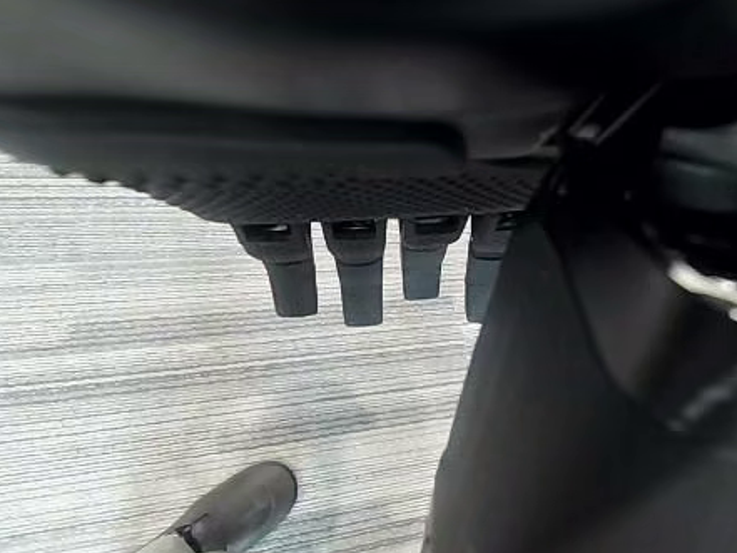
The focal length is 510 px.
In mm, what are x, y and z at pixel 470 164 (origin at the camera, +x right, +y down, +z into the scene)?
(14, -15, 67)

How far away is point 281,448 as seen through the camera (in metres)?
0.542

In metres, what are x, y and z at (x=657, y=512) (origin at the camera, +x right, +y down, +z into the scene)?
(0.031, 0.025, 0.053)

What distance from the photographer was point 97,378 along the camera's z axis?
525mm

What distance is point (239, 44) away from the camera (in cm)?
5.0

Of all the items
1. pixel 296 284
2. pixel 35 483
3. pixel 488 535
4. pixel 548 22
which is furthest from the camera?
pixel 35 483

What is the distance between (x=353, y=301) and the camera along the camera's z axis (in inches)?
7.35

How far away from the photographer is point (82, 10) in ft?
0.154

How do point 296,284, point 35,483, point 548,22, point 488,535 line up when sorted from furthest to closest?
point 35,483 > point 296,284 > point 488,535 > point 548,22

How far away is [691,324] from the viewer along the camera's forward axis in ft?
0.153

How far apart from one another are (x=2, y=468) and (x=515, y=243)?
58.9 cm

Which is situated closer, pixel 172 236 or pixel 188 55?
pixel 188 55

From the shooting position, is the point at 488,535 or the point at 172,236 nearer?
the point at 488,535

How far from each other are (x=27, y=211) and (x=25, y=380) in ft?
0.547

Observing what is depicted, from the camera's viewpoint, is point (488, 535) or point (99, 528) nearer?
point (488, 535)

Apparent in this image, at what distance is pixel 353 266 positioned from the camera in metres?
0.161

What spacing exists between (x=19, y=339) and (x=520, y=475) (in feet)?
1.896

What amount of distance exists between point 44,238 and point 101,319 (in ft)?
0.329

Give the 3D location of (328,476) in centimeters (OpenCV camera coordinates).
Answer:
(-4.1, 21.0, 54.3)

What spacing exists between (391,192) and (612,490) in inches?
1.97

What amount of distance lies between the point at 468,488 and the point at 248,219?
0.060 metres

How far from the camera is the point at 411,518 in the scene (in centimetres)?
54.8

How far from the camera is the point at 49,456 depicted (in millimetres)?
508
